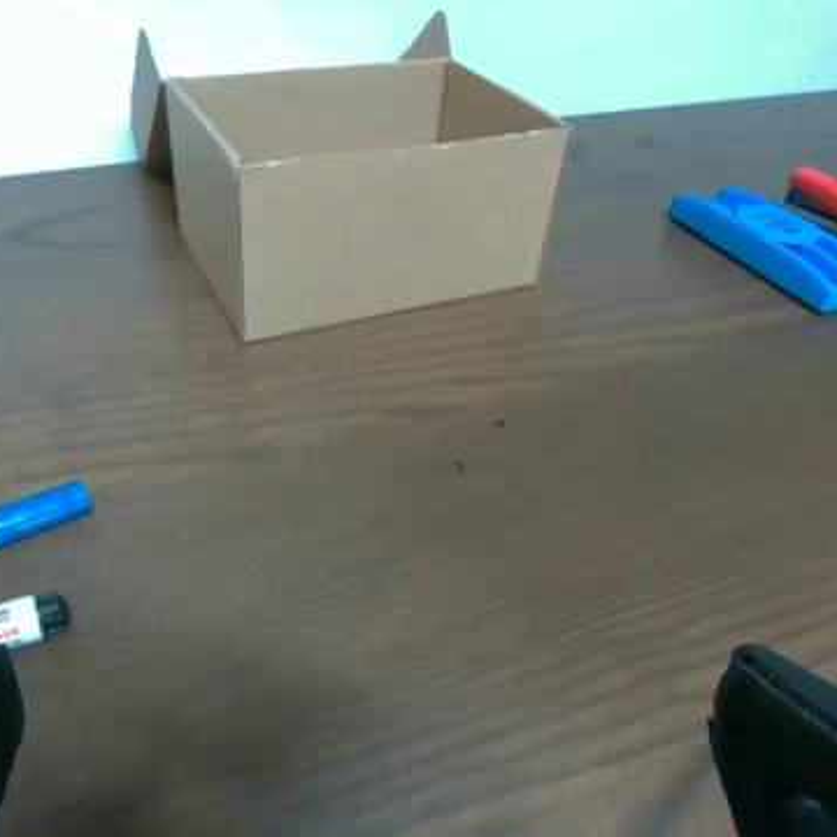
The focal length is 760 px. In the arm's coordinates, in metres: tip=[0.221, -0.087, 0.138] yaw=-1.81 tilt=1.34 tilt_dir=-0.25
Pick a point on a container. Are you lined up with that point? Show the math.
Container: pixel (368, 198)
Going straight down, the gripper lands: below the image
Gap right in the image ≈ 0.007 m
Gap up in the image ≈ 0.309 m
Image right, in the arm's axes = (cos(yaw), sin(yaw)) = (cos(-1.81), sin(-1.81)) = (-0.237, -0.972)
Image up, in the arm's axes = (-sin(yaw), cos(yaw)) = (0.972, -0.237)
Move = gap right × image right + gap up × image up = 0.007 × (-0.237, -0.972) + 0.309 × (0.972, -0.237) = (0.299, -0.080) m
Goal = tip + move = (0.221, -0.087) + (0.299, -0.080) = (0.520, -0.167) m
Length of the move = √(0.299² + (-0.080)²) = 0.310 m
Lined up (within 0.02 m)? 0.310 ≥ 0.02, so no
